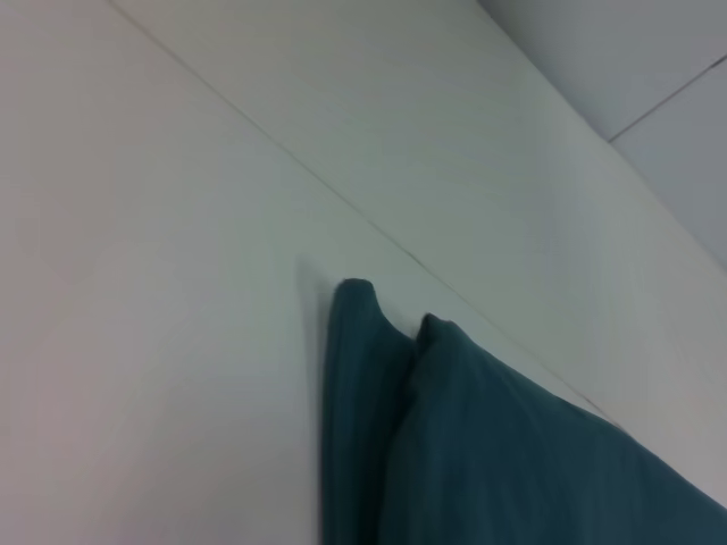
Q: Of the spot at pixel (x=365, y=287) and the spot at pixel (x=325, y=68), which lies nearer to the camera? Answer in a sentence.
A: Of the spot at pixel (x=365, y=287) and the spot at pixel (x=325, y=68), the lower depth value goes to the spot at pixel (x=365, y=287).
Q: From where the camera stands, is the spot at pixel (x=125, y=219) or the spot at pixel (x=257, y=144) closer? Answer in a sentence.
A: In the comparison between the spot at pixel (x=125, y=219) and the spot at pixel (x=257, y=144), the closer to the camera is the spot at pixel (x=125, y=219).
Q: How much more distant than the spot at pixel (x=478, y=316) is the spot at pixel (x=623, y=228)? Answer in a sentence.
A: The distance from the camera to the spot at pixel (x=623, y=228) minus the distance to the spot at pixel (x=478, y=316) comes out to 333 mm.
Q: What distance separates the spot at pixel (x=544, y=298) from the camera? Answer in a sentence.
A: The spot at pixel (x=544, y=298) has a depth from the camera of 435 mm.
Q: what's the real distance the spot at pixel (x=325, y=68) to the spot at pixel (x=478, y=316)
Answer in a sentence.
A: The distance from the spot at pixel (x=325, y=68) to the spot at pixel (x=478, y=316) is 164 mm.
